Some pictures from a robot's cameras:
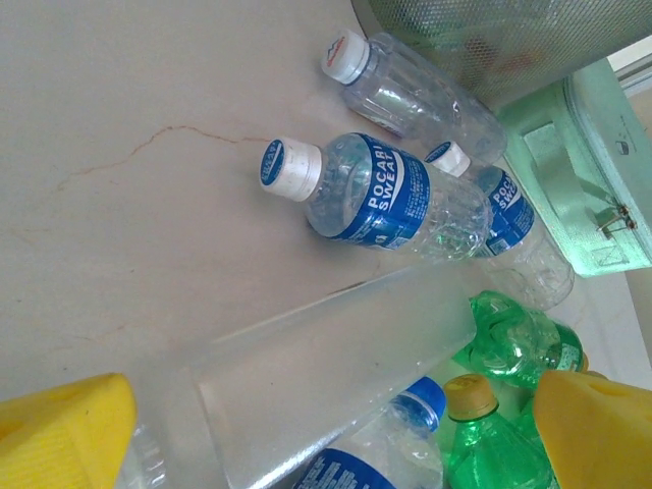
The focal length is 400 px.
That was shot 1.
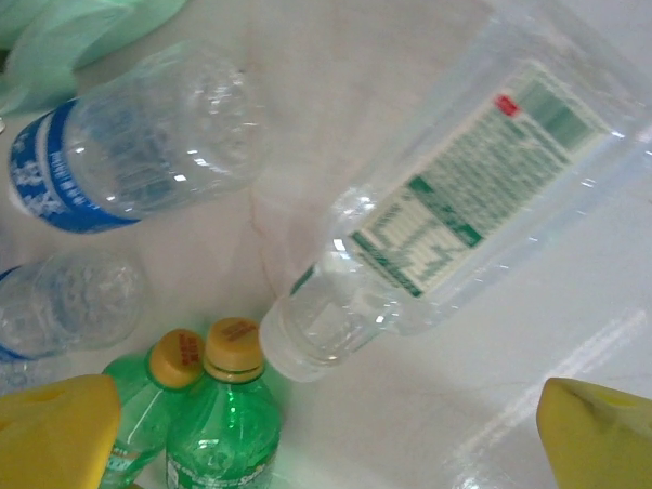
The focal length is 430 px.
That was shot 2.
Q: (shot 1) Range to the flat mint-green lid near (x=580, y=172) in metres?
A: 0.414 m
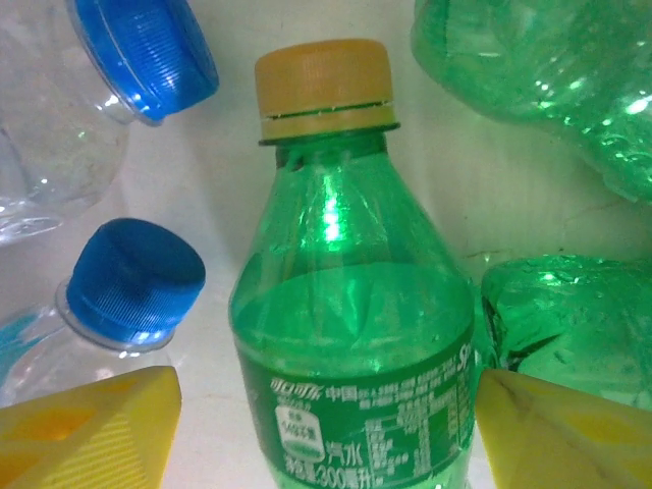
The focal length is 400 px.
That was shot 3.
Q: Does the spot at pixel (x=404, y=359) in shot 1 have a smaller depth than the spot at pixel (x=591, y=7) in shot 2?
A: no
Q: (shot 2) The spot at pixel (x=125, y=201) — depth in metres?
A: 0.183 m
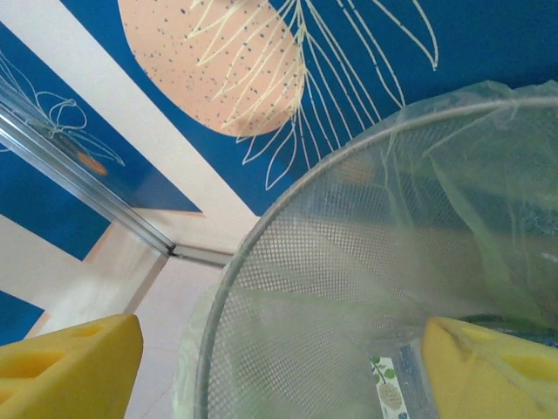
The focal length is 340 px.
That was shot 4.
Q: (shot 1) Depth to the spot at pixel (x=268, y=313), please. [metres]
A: 0.217 m
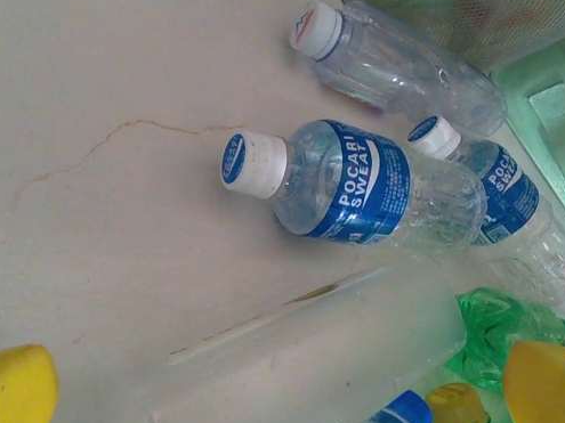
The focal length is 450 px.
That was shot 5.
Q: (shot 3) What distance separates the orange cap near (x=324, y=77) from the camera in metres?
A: 0.077 m
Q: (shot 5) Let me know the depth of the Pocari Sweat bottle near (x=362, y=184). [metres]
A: 0.215 m
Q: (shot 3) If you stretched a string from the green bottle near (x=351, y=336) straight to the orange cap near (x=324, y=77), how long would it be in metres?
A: 0.050 m
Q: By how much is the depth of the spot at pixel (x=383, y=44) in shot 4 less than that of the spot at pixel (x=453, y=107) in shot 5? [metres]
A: 0.116 m
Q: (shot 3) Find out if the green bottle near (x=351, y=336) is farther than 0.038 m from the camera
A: yes
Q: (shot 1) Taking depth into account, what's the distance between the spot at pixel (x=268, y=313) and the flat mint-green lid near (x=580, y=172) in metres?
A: 0.373 m
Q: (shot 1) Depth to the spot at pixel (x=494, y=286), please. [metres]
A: 0.361 m
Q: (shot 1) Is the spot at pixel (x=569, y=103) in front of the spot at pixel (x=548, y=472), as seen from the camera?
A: no
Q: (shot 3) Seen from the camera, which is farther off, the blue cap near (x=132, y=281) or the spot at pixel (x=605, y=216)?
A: the spot at pixel (x=605, y=216)
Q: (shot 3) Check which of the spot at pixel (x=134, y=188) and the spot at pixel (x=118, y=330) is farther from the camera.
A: the spot at pixel (x=134, y=188)
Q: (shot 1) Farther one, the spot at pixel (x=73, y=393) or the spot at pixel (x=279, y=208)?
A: the spot at pixel (x=279, y=208)
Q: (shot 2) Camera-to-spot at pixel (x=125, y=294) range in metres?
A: 0.263 m
